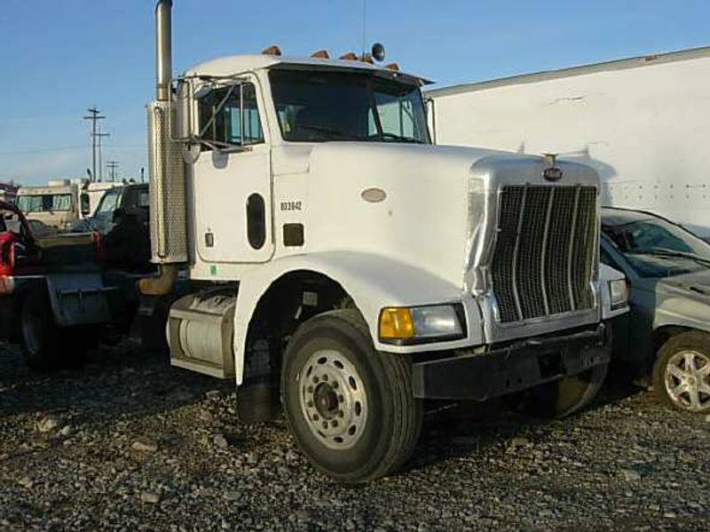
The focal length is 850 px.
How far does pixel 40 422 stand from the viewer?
6.86 m

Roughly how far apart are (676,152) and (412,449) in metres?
6.66

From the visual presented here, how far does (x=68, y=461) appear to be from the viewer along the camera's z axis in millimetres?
5887

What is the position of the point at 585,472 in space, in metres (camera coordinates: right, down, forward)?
(1.47, 1.32, 5.45)

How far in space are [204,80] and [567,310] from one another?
3.29 meters

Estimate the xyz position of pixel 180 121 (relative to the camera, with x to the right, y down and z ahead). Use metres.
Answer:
(-1.42, -1.18, 6.96)

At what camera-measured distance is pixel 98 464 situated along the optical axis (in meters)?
5.81

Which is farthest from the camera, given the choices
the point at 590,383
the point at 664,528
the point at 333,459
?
the point at 590,383

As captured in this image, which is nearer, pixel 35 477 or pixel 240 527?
pixel 240 527

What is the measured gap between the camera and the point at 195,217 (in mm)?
7090

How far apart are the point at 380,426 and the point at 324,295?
1.15m

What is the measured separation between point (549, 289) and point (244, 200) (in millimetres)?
2431

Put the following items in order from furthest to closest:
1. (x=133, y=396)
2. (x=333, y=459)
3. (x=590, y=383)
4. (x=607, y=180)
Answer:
(x=607, y=180)
(x=133, y=396)
(x=590, y=383)
(x=333, y=459)

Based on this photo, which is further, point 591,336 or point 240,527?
point 591,336

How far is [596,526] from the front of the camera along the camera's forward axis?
456 cm

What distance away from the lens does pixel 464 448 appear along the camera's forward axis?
19.8ft

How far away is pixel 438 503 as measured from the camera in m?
4.95

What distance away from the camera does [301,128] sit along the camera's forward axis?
6402mm

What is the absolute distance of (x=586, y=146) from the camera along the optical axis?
10.9m

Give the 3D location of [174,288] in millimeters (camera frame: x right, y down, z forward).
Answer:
(-1562, 192, 7375)

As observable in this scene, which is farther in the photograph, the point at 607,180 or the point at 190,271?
the point at 607,180

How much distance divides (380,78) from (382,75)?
0.04 m

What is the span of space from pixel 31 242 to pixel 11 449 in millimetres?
3709
